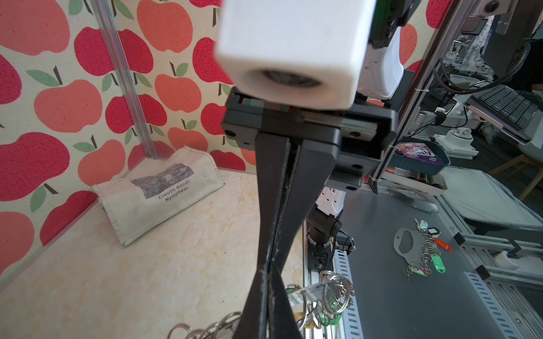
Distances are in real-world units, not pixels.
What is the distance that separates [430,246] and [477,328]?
0.195 metres

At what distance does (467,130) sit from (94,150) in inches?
67.60

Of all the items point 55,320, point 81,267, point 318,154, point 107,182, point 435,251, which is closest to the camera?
point 318,154

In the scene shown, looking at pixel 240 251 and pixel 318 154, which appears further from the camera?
pixel 240 251

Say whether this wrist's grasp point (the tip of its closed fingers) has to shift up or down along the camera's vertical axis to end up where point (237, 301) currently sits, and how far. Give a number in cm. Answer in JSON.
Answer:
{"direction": "down", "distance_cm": 25.4}

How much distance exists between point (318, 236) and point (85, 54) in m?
0.890

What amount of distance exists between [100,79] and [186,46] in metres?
0.318

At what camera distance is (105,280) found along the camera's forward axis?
1.555ft

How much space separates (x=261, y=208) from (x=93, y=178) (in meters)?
0.834

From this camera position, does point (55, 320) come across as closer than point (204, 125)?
Yes

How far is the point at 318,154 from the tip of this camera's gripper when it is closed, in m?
0.064

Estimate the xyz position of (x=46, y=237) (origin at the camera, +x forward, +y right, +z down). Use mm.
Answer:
(552, -641, 195)

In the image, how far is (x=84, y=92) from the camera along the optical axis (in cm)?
61.2

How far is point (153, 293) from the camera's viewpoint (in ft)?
1.504

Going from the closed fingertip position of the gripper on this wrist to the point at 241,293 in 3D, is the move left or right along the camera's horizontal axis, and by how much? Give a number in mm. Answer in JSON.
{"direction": "left", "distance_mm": 64}

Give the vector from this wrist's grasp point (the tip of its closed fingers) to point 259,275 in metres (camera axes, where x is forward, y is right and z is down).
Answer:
(-0.011, -0.003, -0.006)

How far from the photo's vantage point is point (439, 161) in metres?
0.742

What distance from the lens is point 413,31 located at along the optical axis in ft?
1.775

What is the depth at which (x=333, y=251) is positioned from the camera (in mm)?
534

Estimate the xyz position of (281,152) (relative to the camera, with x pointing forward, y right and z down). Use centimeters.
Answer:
(10.6, 0.8, -0.7)

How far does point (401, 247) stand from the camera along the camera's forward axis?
0.598m

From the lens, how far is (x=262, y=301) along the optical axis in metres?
0.070

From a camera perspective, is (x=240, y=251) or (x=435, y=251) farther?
(x=435, y=251)

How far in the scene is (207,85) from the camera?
27.91 inches

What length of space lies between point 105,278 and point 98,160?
40.3 cm

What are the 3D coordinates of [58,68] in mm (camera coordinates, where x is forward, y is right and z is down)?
(538, -592, -259)

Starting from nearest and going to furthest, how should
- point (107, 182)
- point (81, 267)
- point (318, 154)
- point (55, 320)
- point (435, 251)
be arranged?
point (318, 154)
point (55, 320)
point (81, 267)
point (435, 251)
point (107, 182)
